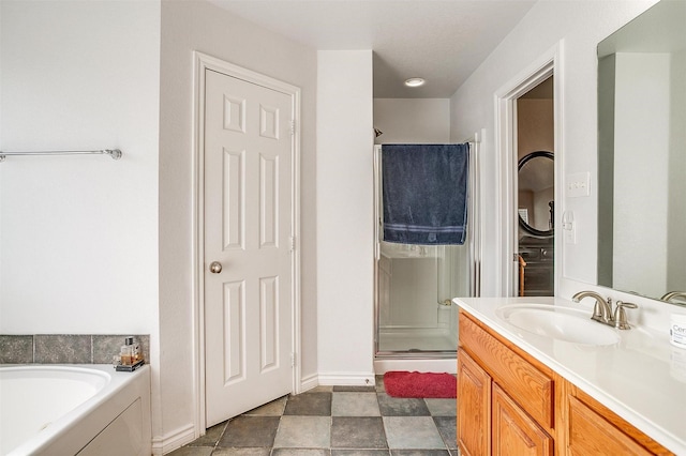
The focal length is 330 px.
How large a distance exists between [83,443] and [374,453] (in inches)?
49.3

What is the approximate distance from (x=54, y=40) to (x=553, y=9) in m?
2.51

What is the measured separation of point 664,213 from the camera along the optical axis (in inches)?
44.1

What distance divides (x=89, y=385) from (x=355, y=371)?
156 cm

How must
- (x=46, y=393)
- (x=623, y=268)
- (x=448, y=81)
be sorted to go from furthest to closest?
(x=448, y=81) > (x=46, y=393) > (x=623, y=268)

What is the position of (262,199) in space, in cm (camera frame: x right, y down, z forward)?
(-51, -18, 210)

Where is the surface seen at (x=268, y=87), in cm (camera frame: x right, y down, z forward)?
(-48, -90, 212)

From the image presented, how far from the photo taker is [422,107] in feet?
11.0

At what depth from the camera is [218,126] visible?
191 centimetres

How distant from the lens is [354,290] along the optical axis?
240 cm

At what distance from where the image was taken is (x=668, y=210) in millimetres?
1104

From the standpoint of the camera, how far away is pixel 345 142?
7.80 ft

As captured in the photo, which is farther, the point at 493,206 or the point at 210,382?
the point at 493,206

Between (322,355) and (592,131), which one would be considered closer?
(592,131)

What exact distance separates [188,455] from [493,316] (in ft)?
5.36

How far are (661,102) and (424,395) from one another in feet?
6.47

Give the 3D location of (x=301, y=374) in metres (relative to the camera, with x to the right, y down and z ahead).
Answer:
(-0.29, 1.02, 2.31)

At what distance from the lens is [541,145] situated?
2.89 m

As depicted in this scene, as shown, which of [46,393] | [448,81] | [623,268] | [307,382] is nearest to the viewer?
[623,268]

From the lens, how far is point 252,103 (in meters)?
2.05

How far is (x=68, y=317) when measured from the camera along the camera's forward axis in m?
1.69

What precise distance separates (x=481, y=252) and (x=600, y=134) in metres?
1.26

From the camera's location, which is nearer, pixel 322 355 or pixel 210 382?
pixel 210 382
